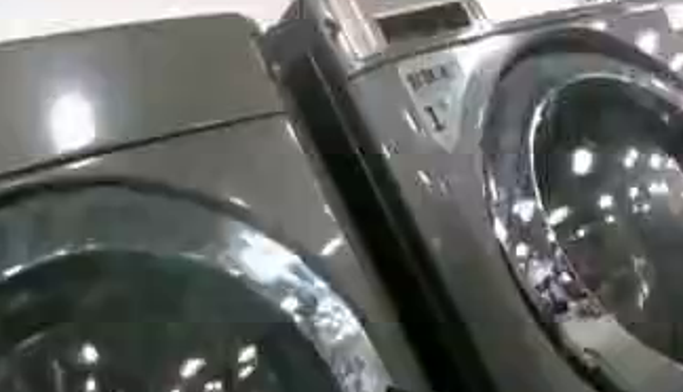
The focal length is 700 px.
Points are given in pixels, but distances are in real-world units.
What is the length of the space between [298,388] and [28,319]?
25.5 centimetres

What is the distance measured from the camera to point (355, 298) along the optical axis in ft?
2.42

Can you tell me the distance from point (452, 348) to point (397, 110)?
0.28 m

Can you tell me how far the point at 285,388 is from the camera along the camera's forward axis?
2.124ft

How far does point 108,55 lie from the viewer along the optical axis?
2.299ft

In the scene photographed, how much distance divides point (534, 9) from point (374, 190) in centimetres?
40.0

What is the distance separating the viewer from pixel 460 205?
84.9 centimetres

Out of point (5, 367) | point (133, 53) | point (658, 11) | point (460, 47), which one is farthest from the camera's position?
point (658, 11)

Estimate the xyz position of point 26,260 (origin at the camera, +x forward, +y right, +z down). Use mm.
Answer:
(539, -260, 52)

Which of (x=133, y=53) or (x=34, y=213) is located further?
(x=133, y=53)

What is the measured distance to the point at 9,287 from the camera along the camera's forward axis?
53.1 cm

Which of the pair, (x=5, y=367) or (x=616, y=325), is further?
(x=616, y=325)

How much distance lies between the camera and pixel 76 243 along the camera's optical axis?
1.869 feet

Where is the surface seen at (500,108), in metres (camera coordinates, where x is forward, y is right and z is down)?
(0.929, 0.195, -0.108)

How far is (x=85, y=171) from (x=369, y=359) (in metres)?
0.33

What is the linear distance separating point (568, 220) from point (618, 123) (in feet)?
0.62

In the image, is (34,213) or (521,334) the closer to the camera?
(34,213)

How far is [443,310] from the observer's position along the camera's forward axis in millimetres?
819

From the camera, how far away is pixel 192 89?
740 millimetres

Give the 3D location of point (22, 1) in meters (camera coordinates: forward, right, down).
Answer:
(1.655, -0.794, -0.489)

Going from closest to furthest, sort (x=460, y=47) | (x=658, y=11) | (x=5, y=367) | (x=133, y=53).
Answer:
(x=5, y=367), (x=133, y=53), (x=460, y=47), (x=658, y=11)

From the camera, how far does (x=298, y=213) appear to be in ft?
2.44

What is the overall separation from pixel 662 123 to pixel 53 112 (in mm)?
917
